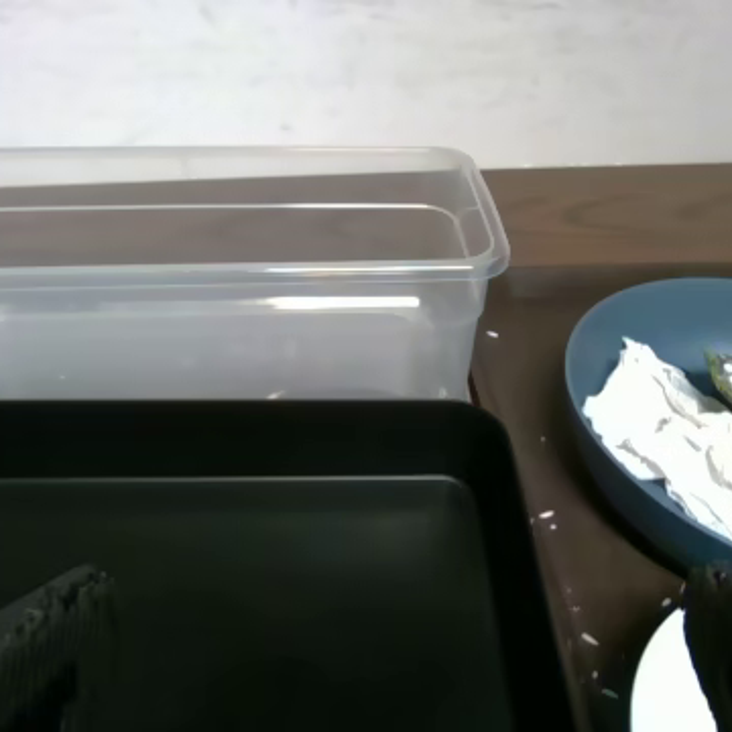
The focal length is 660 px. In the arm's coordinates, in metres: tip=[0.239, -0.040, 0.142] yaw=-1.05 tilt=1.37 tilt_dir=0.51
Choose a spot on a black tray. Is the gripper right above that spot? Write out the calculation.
Black tray: pixel (151, 570)
Going straight down, the gripper lands: below the picture
Error right in the picture: about -0.092 m
Error up in the picture: about 0.106 m
Picture right, in the arm's axes = (cos(yaw), sin(yaw)) = (cos(-1.05), sin(-1.05)) = (0.498, -0.867)
Picture up, in the arm's axes = (-sin(yaw), cos(yaw)) = (0.867, 0.498)
Move = error right * picture right + error up * picture up = -0.092 * (0.498, -0.867) + 0.106 * (0.867, 0.498) = (0.046, 0.133) m
Goal = tip + move = (0.239, -0.040) + (0.046, 0.133) = (0.285, 0.093) m
Distance to move = sqrt(0.046^2 + 0.133^2) = 0.141 m
Lined up (within 0.02 m)? 0.141 >= 0.02, so no
